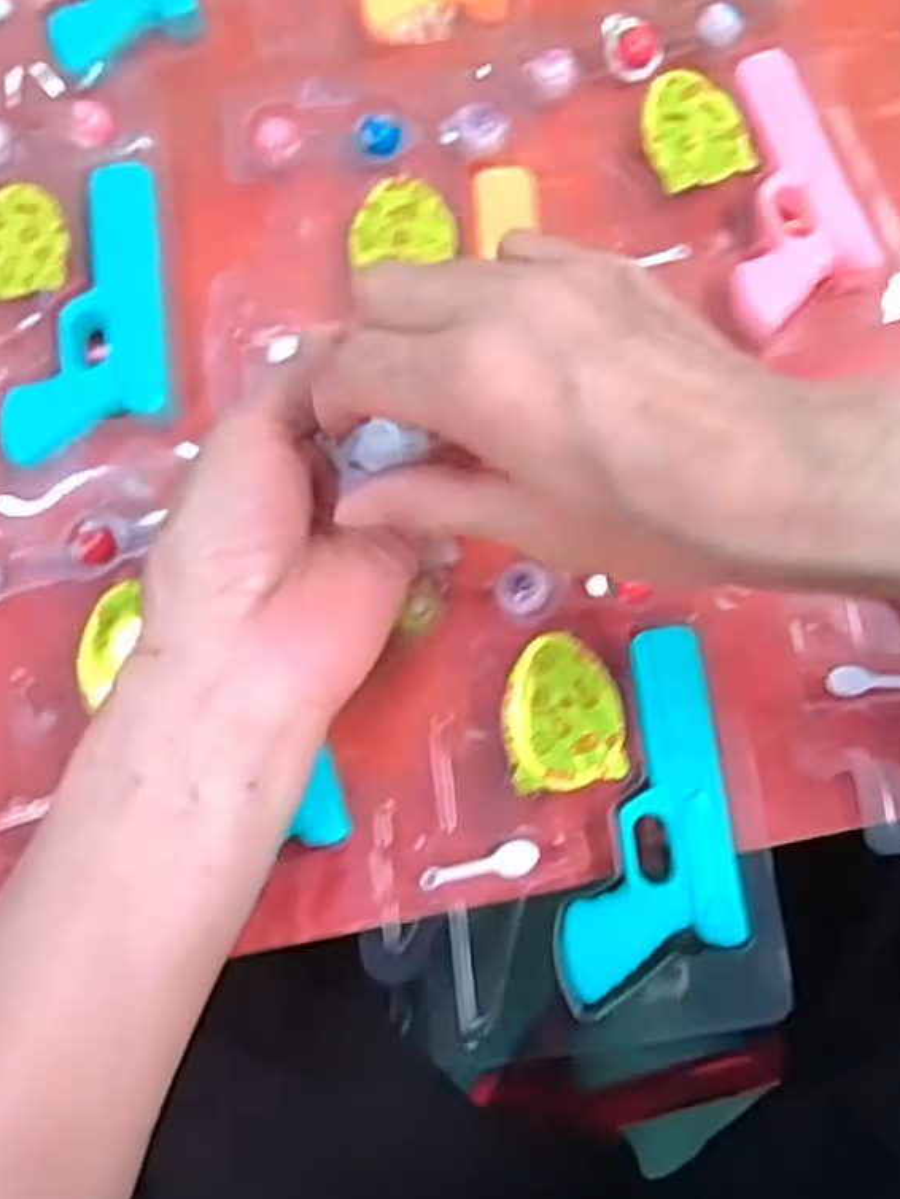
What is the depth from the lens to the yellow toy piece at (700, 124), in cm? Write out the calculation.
Opposite edges: (671, 69), (710, 187)
Real span parallel to the image plane ≈ 5.1 cm
Apparent span = sqrt((710 - 671)^2 + (187 - 69)^2) = 124 px
Focal length ≈ 1000 px
Depth = focal length * real span / apparent span = 1000 * 5.1 / 124 = 41.1 cm
